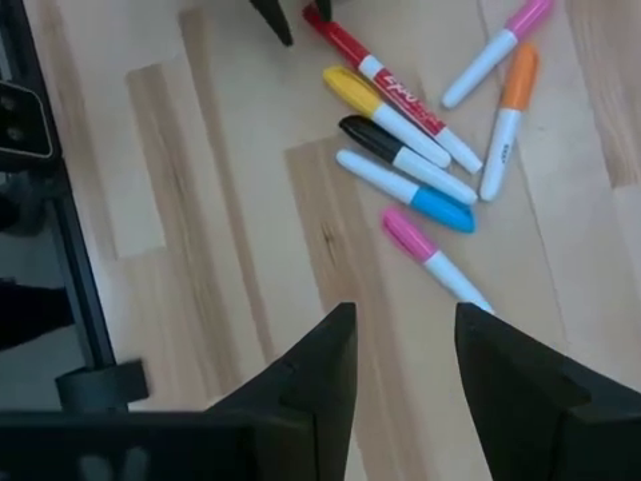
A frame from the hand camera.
is the surface at (112, 261) more distant from the lens than the surface at (494, 119)

yes

Where along the depth axis is the surface at (246, 58), counting from the camera in mm? Roughly is fine.

270 millimetres

Quick one: depth of the surface at (517, 422) in mm? Roughly is fine.

68 millimetres

What is the depth value of the surface at (625, 127) in mm? Roughly is fine.

225 millimetres

Now find how far the surface at (295, 247) is from the surface at (112, 261). Answer in mm. Roughly is fine.

121 millimetres

Need depth of the surface at (295, 247) from the camera. Answer in mm. Roughly is fine.

266 millimetres

How far does the camera sit from the surface at (598, 321) in mm? Roughly is fine.

230 millimetres

how far is the surface at (625, 127) from the surface at (494, 119) in real life
Answer in mm. Roughly is fine.

72 millimetres

